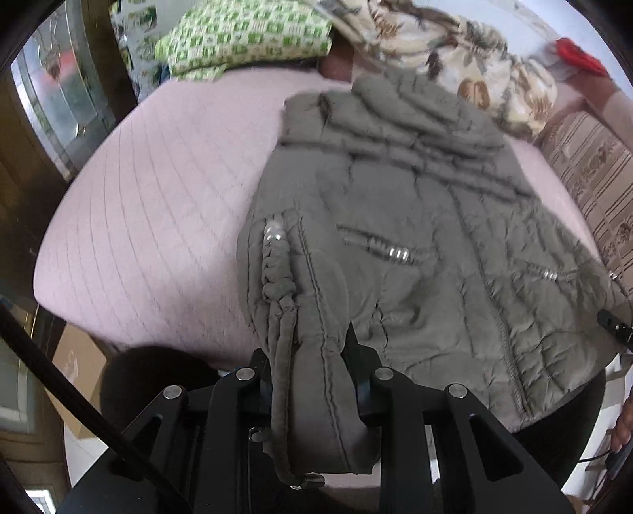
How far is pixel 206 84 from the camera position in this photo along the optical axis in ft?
1.596

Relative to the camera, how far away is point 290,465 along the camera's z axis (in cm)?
6.3

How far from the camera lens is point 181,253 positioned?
25.5 cm

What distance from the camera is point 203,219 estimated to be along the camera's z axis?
27.8 centimetres

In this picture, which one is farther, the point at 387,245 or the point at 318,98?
the point at 318,98

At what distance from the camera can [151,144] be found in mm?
364

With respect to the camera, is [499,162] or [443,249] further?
[499,162]

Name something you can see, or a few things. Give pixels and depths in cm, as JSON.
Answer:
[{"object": "pink bed", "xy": [158, 206], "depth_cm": 28.5}]

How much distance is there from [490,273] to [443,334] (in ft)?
0.371

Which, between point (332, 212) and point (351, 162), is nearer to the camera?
point (332, 212)

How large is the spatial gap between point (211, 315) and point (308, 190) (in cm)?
15.9

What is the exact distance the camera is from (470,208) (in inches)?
10.76

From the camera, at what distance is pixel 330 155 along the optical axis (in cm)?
27.9

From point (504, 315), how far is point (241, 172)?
377 mm

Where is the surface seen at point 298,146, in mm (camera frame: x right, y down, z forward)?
(-21, -150, 284)

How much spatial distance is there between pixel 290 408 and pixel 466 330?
17.7cm

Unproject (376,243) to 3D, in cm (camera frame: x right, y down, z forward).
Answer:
(5.5, -1.9, 21.3)

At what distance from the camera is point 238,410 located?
0.061 metres
